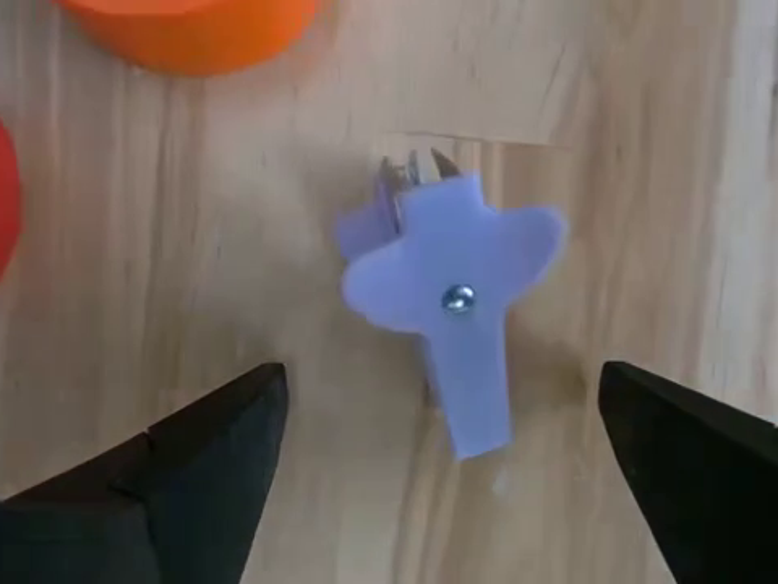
### To get the orange tape roll seen at (188, 38) out of the picture by the longest sideways route, do I slide it right or left?
Right.

### Scanning the photo from the right edge inward, does the orange tape roll seen at (188, 38) show up later than the purple staple remover seen at (448, 257)?
Yes.

